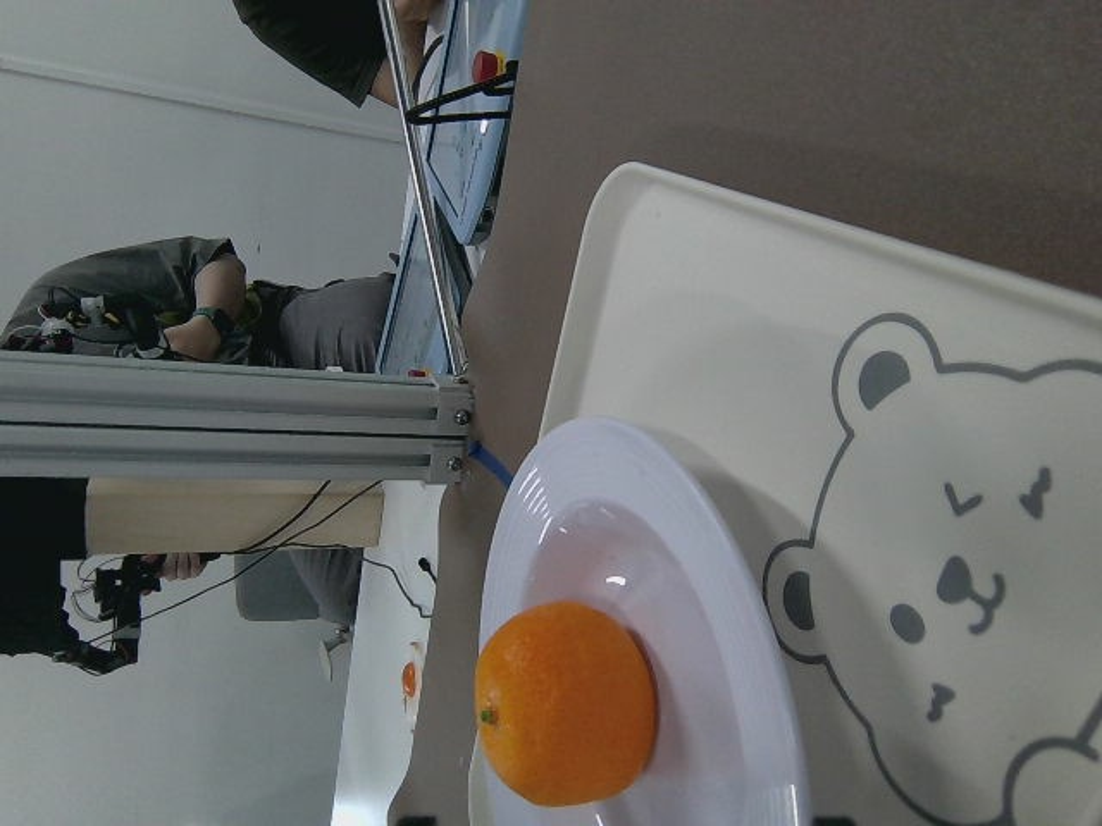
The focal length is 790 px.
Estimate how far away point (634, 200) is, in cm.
32.7
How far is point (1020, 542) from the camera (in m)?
0.171
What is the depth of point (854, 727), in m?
0.212
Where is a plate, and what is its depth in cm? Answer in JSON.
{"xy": [606, 525], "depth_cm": 30.9}
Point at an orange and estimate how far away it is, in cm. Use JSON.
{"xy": [563, 684], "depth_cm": 27.9}
